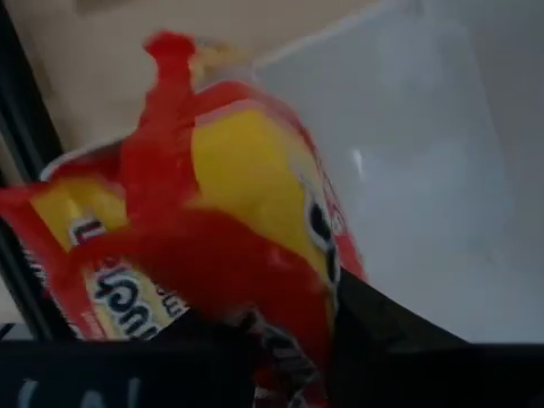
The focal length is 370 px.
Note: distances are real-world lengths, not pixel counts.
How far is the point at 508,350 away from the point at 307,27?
0.180 meters

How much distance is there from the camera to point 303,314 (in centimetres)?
6.8

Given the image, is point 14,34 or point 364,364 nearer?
point 364,364

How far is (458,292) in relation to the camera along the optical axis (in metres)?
0.227

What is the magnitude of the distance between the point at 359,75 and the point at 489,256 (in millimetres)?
128

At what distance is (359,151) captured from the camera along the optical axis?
20.4 centimetres

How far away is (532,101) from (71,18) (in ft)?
0.806

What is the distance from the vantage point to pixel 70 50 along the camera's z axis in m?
0.209

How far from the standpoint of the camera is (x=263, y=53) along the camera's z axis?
7.59 inches

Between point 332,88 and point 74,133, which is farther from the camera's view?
point 74,133

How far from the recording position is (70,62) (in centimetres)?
21.2

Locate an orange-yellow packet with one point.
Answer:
(217, 215)

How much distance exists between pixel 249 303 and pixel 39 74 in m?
0.229

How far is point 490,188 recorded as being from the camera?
20.3 centimetres

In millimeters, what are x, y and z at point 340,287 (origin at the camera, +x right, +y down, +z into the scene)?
(15, 18, 80)

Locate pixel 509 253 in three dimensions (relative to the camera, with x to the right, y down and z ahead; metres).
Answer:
(0.134, 0.028, 0.214)

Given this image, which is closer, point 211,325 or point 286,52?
point 211,325

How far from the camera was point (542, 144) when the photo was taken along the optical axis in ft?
0.623
